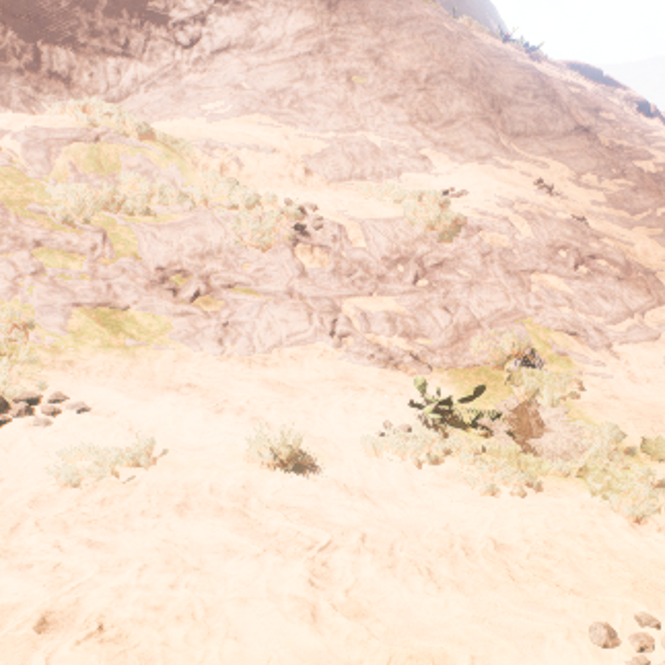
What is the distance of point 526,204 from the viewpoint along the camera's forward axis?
11.6 m

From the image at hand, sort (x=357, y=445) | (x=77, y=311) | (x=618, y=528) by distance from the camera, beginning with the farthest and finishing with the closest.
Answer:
(x=77, y=311)
(x=357, y=445)
(x=618, y=528)

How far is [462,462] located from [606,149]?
12383 mm

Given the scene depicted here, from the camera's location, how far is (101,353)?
7.55 m

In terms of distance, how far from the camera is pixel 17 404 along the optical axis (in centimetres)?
609

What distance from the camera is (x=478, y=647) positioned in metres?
3.34

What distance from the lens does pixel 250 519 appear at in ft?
15.2

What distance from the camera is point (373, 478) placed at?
5538 millimetres

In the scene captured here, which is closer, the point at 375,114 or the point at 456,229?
the point at 456,229

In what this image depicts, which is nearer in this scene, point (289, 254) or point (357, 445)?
point (357, 445)

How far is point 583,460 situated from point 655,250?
24.8 ft

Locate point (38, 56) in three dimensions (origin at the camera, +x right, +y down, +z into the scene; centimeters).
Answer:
(-545, -514, 1506)

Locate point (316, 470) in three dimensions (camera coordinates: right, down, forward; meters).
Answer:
(-0.12, 1.18, 5.56)

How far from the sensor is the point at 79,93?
1506 cm

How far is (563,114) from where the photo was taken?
16.5m

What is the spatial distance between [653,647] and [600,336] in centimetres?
649

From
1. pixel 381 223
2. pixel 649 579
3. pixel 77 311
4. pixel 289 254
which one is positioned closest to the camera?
pixel 649 579

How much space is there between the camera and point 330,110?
14.7 metres

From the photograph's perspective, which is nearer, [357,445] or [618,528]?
[618,528]

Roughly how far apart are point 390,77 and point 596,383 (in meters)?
9.79

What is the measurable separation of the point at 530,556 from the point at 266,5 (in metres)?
15.5

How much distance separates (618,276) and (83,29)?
11.9m

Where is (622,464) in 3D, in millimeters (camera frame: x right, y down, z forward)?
(2929, 1316, 6156)
